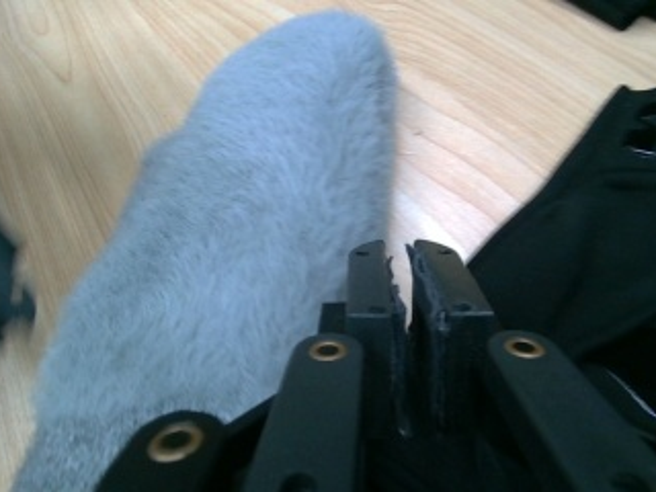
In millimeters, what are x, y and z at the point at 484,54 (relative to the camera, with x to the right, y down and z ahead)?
(73, -89, 200)

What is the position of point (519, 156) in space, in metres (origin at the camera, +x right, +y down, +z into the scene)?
(0.074, -0.035, 0.167)

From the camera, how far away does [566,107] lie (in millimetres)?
177

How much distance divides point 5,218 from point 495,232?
186mm

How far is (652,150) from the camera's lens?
0.471ft

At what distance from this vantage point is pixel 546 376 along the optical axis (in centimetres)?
6.1

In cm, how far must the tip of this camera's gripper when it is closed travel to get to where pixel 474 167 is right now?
7.7

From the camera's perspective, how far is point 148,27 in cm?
24.1

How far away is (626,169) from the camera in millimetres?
140

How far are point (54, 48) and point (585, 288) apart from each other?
0.887ft

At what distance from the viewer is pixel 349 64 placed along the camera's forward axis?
156 mm

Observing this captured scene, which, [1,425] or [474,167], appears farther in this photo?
[474,167]

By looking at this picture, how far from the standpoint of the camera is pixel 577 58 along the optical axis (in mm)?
192

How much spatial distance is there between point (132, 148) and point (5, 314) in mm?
90

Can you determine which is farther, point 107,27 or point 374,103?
point 107,27

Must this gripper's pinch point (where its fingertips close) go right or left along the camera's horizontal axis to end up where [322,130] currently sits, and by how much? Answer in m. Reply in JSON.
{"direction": "left", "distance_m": 0.019}

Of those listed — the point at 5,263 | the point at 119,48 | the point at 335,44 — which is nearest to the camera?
the point at 5,263

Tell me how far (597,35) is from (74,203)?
240mm

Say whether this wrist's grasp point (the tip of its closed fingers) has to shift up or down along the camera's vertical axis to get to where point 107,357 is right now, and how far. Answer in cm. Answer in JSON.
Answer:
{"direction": "down", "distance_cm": 2.0}

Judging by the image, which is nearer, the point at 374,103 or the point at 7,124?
the point at 374,103

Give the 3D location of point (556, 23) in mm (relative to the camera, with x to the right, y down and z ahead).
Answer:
(111, -108, 206)

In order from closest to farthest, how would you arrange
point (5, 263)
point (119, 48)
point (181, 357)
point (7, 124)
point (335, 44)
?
point (181, 357) < point (5, 263) < point (335, 44) < point (7, 124) < point (119, 48)

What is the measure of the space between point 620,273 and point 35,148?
0.230m

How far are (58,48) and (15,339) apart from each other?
16.3 cm

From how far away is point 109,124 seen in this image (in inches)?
8.06

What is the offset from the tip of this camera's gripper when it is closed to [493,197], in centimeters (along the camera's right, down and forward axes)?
(4.3, -2.4, 4.8)

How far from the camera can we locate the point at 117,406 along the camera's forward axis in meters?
0.100
